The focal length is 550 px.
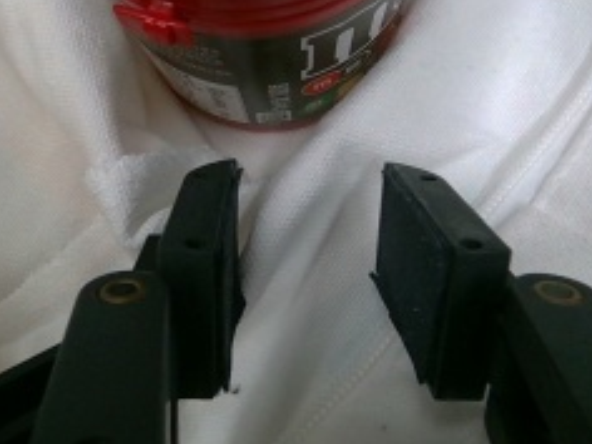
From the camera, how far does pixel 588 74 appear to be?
12.0 centimetres

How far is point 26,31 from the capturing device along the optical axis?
115 millimetres

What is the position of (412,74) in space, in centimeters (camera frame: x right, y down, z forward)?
(2.5, -3.1, 11.6)

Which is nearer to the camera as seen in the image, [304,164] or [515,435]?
[515,435]

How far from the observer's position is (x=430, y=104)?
0.117 metres

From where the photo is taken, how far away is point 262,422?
0.112 meters

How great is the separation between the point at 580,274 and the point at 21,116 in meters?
0.133

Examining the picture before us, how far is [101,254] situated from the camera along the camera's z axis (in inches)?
5.33

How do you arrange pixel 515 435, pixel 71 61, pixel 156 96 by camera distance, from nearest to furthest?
pixel 515 435, pixel 71 61, pixel 156 96

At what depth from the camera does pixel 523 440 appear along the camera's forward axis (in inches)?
2.73

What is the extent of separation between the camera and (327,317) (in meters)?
0.113

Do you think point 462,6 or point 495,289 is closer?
point 495,289

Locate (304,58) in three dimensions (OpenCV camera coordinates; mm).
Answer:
(1, -28, 93)

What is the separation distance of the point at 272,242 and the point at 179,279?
0.134ft

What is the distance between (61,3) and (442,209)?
0.088 m

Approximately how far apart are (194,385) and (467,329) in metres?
0.040

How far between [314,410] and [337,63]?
0.215ft

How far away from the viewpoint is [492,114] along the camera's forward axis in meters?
0.121

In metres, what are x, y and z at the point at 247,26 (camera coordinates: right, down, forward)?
(-0.007, -0.029, 0.078)

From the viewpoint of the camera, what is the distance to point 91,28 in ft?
0.363

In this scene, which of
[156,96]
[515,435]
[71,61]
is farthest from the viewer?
[156,96]

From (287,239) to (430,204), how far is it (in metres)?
0.038

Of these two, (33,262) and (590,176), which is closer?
(590,176)
